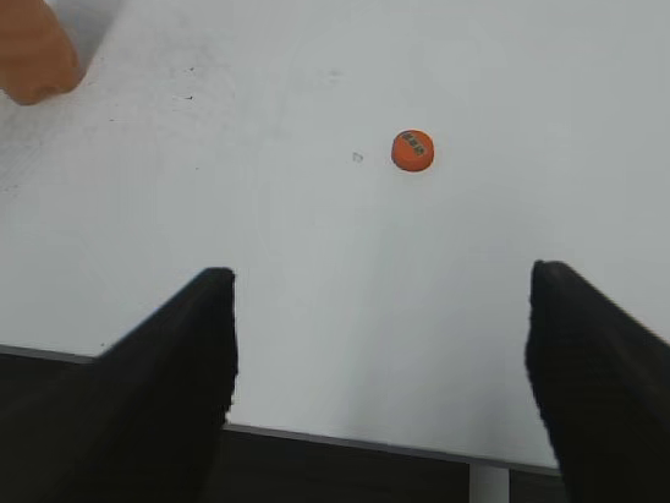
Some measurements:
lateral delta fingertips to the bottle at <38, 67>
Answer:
Left by 23 cm.
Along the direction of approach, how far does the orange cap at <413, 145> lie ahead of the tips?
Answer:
Approx. 29 cm.
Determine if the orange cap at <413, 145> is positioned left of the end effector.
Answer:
Nope.
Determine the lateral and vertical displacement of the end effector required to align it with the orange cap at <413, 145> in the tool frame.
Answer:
Right by 3 cm; down by 7 cm.
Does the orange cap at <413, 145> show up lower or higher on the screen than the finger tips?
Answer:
Higher.
